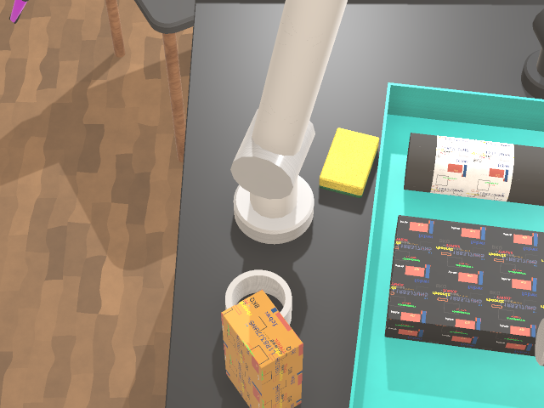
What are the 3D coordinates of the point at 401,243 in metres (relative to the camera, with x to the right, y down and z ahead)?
(0.186, 0.057, 1.594)

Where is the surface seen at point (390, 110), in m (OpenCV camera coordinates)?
(0.193, -0.153, 1.801)

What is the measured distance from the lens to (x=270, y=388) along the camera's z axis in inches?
55.91

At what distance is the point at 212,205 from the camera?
171.2 cm

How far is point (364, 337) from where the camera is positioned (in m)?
1.574

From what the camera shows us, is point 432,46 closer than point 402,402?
No

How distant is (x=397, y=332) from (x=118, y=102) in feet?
4.483

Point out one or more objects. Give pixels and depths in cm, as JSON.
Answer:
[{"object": "sponge", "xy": [348, 162], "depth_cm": 172.4}]

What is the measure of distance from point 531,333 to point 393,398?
0.683 ft

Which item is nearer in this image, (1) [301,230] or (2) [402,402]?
(2) [402,402]

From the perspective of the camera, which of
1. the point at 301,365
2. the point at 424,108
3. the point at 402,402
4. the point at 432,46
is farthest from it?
the point at 432,46

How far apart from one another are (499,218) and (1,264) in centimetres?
122.5

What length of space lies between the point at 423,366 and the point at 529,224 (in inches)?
11.76

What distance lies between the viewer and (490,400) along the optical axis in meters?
1.517

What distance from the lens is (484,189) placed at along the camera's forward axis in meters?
1.658

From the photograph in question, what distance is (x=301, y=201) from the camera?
1.672 metres

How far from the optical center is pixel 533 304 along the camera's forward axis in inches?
60.49

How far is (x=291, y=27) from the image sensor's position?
131.8cm
